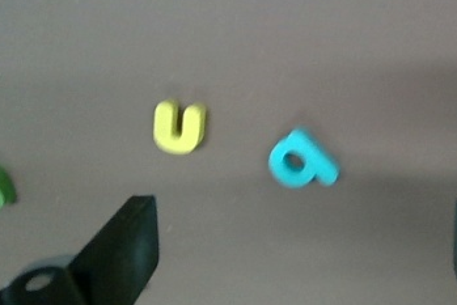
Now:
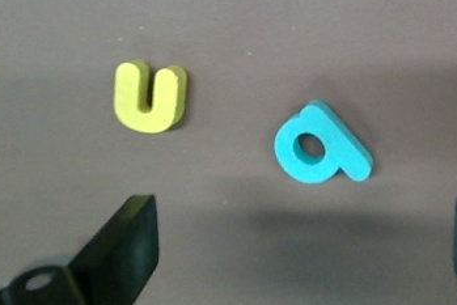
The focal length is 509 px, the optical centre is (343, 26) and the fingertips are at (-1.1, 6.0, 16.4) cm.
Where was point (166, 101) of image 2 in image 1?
[192, 129]
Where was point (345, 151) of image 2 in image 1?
[319, 164]
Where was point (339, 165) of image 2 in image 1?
[314, 174]
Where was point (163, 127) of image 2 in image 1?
[189, 149]
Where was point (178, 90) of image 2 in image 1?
[200, 121]
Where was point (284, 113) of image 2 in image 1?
[276, 137]
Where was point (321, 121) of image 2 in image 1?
[302, 142]
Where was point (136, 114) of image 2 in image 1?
[170, 140]
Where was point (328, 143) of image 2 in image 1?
[306, 158]
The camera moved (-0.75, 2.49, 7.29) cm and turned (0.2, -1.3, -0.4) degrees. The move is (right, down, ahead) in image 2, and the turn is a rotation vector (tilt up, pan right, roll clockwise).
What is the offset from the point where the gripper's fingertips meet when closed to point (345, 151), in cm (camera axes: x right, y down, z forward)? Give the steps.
Same point in image 1: (319, 164)
Lens distortion: small, but the point shifts too little to triangulate reliably
Depth by eye ≈ 17.0 cm
Right of the camera = (x - centre x) · depth / focal length = (345 - 343) · 17.0 / 509 = 0.1 cm
Down from the camera = (y - centre y) · depth / focal length = (151 - 26) · 17.0 / 509 = 4.2 cm
From the fingertips = (right, down, depth) - fingertips = (0.1, 4.2, 17.0) - (-1.1, 6.0, 16.4) = (1.2, -1.8, 0.6) cm
Between the fingers? maybe
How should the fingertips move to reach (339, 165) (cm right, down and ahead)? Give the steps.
Same point in image 1: (314, 174)
Lens distortion: small, but the point shifts too little to triangulate reliably
Depth by eye ≈ 17.1 cm
Right of the camera = (x - centre x) · depth / focal length = (339 - 343) · 17.1 / 509 = -0.1 cm
Down from the camera = (y - centre y) · depth / focal length = (165 - 26) · 17.1 / 509 = 4.7 cm
From the fingertips = (right, down, depth) - fingertips = (-0.1, 4.7, 17.1) - (-1.1, 6.0, 16.4) = (1.0, -1.3, 0.7) cm
Between the fingers? maybe
